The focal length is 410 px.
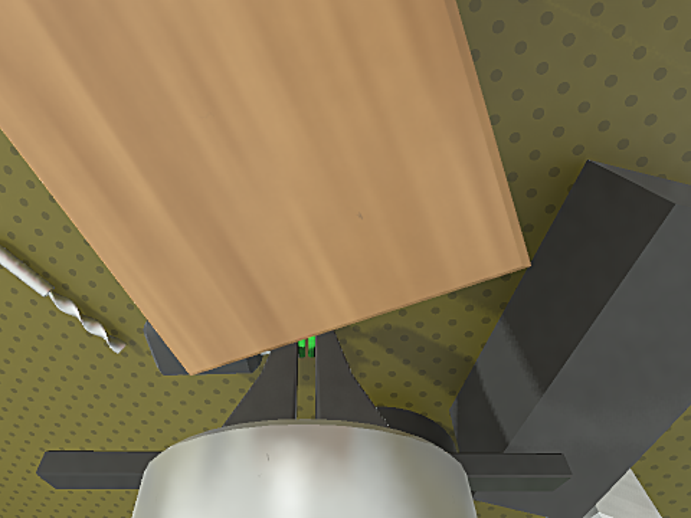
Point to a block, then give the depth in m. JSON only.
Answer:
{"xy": [249, 153], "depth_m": 0.050}

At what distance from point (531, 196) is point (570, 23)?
1.88 inches

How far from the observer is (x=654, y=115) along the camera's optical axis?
0.124m

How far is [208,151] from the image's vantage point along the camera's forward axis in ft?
0.163

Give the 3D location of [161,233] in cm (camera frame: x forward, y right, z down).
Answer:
(5.5, -2.6, -0.4)

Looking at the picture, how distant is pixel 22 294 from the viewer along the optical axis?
0.160 metres

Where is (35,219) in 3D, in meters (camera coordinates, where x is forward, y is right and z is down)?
(0.144, -0.117, -0.015)

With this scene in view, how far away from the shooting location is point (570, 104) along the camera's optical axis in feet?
0.404

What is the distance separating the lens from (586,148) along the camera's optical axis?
0.129m

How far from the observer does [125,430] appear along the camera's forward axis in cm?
19.6

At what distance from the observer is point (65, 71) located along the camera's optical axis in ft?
0.149

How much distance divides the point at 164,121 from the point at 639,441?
153 mm

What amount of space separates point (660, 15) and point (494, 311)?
97 mm

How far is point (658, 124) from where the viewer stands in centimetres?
12.5
